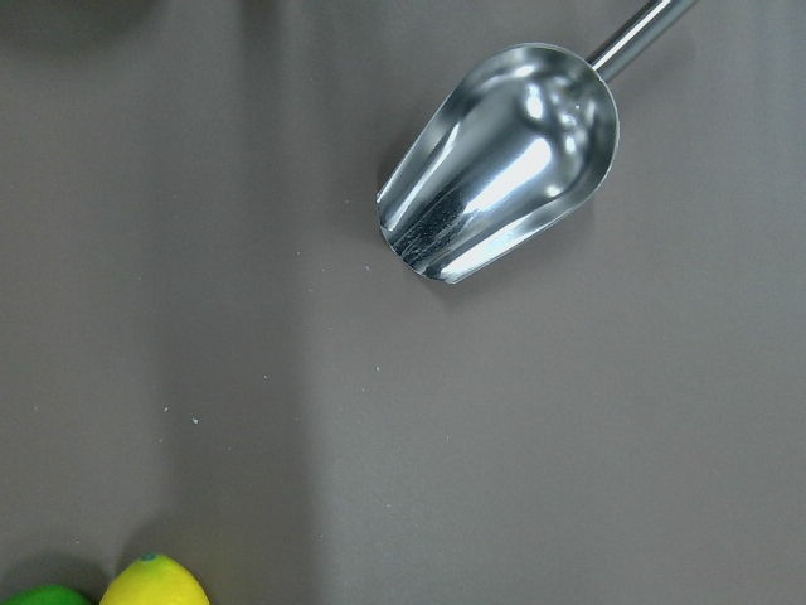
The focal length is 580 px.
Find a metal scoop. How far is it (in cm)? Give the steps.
Pixel: (519, 145)
Opposite edges: (477, 67), (604, 178)
Span in the image = √((604 − 477)² + (178 − 67)²) = 169 px
Actual span ≈ 9.5 cm
Distance from the camera = focal length × actual span ÷ span in the image = 580 × 9.5 ÷ 169 = 32.6 cm
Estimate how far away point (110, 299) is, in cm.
36.0
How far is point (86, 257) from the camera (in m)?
0.359
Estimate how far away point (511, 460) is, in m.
0.369
